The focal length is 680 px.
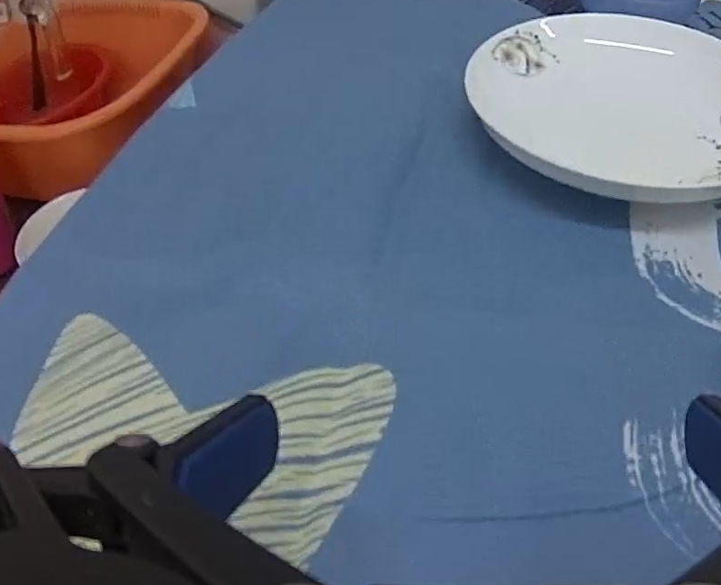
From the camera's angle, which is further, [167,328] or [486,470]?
[167,328]

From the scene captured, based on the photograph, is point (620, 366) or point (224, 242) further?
point (224, 242)

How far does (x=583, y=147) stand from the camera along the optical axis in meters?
0.334

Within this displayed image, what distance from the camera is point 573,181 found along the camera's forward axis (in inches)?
11.17

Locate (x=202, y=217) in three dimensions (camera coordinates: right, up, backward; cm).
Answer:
(-7.8, 3.5, -32.8)

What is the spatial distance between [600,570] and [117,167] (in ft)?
1.038

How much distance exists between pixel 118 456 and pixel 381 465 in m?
0.140

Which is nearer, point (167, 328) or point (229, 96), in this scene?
point (167, 328)

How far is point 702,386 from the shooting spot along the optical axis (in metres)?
0.231

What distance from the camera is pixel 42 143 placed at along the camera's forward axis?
0.560 m

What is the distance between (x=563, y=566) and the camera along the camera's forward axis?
19.3cm

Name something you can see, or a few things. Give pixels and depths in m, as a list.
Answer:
- orange washing basin [88,87]: 0.744 m

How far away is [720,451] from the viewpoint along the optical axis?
0.114m

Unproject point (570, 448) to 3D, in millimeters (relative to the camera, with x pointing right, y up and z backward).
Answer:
(70, -54, -222)

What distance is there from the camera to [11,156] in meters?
0.585

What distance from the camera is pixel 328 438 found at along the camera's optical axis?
0.236 metres

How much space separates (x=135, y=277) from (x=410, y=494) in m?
0.163

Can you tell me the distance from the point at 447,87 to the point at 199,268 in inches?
7.51
